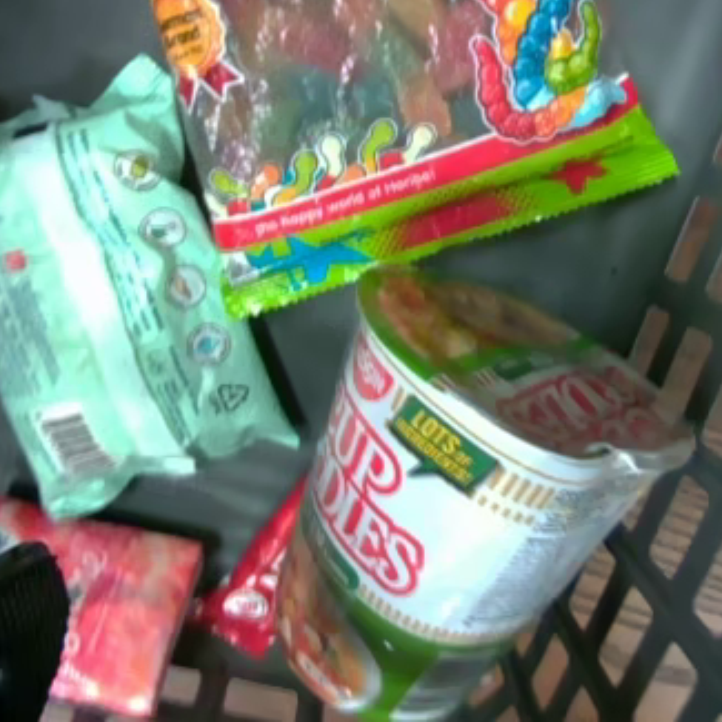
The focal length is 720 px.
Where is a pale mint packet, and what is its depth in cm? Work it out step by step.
Location: (72, 234)
Endpoints: (29, 111), (156, 472)
Size in pixels = √((156 − 29)² + (472 − 111)²) = 383 px
Actual size ≈ 11.4 cm
Distance from the camera = focal length × actual size / size in pixels = 720 × 11.4 / 383 = 21.4 cm
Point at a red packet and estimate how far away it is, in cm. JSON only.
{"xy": [129, 567], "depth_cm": 23.0}
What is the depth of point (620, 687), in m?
0.197
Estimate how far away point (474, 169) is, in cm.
20.9
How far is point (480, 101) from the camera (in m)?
0.203
